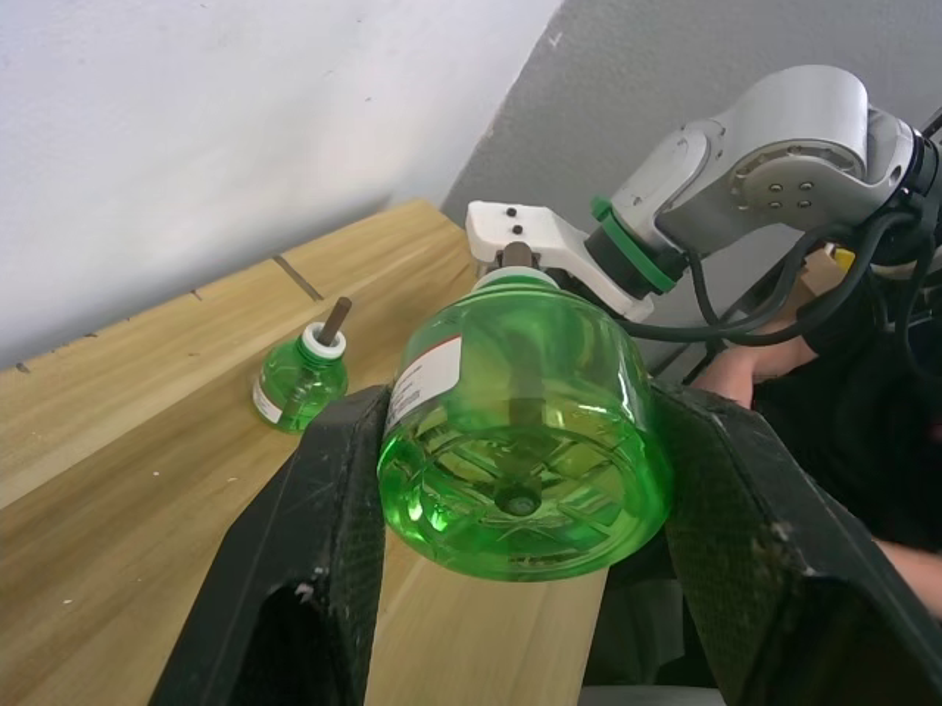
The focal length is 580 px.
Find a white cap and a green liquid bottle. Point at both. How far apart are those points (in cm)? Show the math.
White cap: pixel (331, 352), depth ≈ 28.5 cm
Green liquid bottle: pixel (524, 471), depth ≈ 8.2 cm
Difference in the image plane ≈ 7.7 cm
Depth difference = 28.5 − 8.2 = 20.3 cm
Straight-line distance = √(difference in the image plane² + depth difference²) = √(7.7² + 20.3²) = 21.7 cm
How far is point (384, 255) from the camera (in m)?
0.472
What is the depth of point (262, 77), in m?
0.281
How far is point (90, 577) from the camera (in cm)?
21.1
